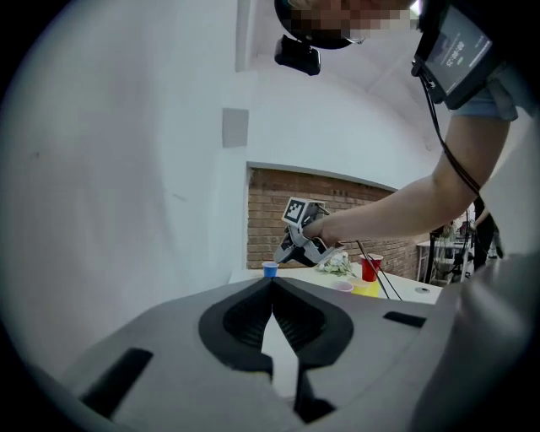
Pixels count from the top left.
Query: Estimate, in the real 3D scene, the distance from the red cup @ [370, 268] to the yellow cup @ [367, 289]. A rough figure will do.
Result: Looks like 7 centimetres.
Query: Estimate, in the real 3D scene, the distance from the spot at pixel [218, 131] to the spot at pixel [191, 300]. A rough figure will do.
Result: Looks like 75 centimetres.
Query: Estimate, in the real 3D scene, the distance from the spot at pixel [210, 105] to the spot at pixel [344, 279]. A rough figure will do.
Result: Looks like 99 centimetres.
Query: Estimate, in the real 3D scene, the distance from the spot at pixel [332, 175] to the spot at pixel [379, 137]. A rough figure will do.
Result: Looks like 87 centimetres.
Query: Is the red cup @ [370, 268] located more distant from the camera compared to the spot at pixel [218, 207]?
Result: No
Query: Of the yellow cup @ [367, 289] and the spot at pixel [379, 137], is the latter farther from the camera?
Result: Yes
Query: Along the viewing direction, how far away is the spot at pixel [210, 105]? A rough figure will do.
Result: Roughly 40 centimetres.
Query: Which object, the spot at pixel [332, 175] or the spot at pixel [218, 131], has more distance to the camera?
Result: The farther one is the spot at pixel [332, 175].
